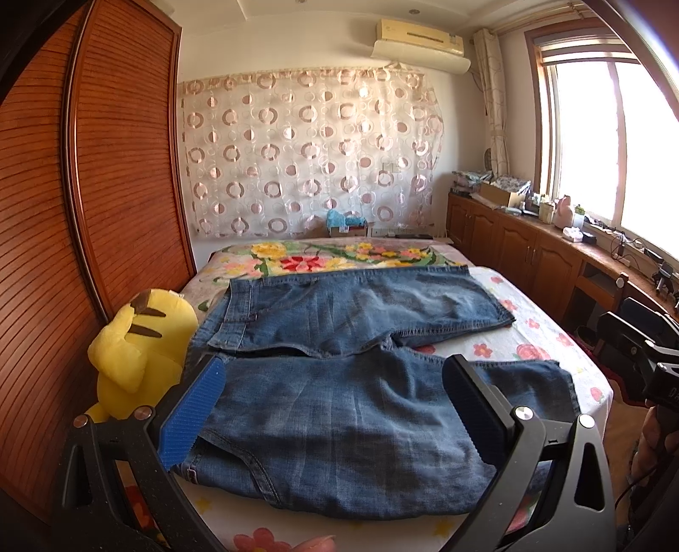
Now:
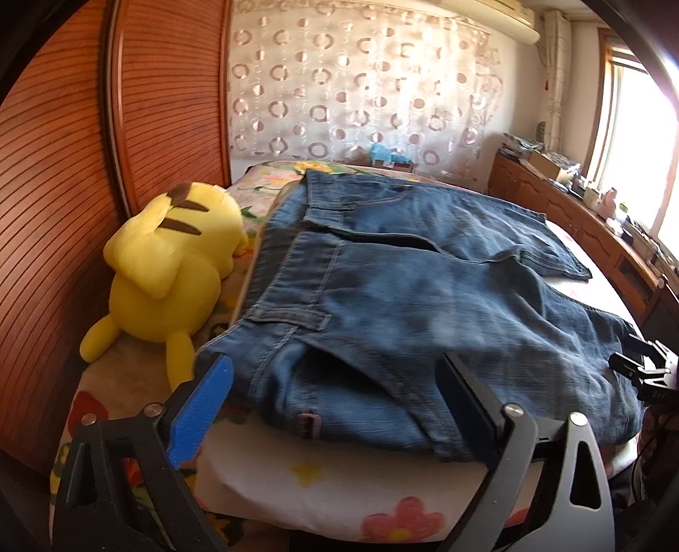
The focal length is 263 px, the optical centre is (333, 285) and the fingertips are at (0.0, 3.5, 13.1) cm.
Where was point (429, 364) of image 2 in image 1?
[264, 446]
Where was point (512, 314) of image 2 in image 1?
[364, 400]
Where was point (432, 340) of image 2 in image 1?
[263, 431]
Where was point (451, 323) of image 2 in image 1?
[285, 418]
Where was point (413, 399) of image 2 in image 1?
[255, 466]
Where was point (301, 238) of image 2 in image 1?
[202, 359]
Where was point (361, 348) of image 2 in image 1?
[217, 435]
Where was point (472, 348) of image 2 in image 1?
[296, 436]
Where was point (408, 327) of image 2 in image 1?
[253, 421]
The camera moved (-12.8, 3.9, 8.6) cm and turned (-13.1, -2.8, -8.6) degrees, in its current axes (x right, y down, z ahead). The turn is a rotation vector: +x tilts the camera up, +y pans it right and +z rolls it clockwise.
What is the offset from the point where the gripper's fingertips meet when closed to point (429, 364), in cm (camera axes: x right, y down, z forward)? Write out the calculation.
Match in image 1: (264, 446)
Lens distortion: too large to triangulate
Estimated depth ≈ 14.6 cm
Right of the camera ≈ 5.8 cm
Down from the camera ≈ 4.7 cm
Offset = (right, down, depth) − fingertips = (5.8, 4.7, 14.6) − (0.0, 3.5, 13.1) = (5.8, 1.2, 1.5) cm
Between the fingers? no
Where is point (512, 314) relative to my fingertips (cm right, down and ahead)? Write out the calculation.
Match in image 1: (364, 400)
Lens distortion: too large to triangulate
Estimated depth ≈ 19.0 cm
Right of the camera ≈ 15.6 cm
Down from the camera ≈ 2.6 cm
Offset = (right, down, depth) − fingertips = (15.6, 2.6, 19.0) − (0.0, 3.5, 13.1) = (15.6, -0.9, 5.9) cm
Between the fingers? no
